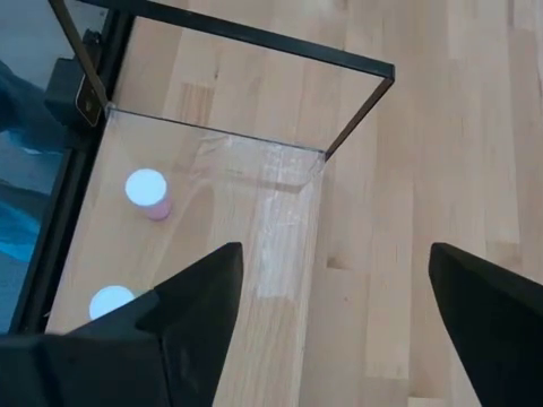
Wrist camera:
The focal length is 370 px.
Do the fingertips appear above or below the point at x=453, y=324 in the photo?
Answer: above
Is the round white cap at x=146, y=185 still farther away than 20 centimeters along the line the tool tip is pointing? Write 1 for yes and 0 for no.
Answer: 0
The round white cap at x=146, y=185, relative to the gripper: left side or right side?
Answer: left
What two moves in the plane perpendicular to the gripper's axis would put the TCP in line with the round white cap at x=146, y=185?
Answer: left 11.4 centimeters / down 2.2 centimeters
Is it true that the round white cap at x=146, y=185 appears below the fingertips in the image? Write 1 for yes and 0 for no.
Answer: 0
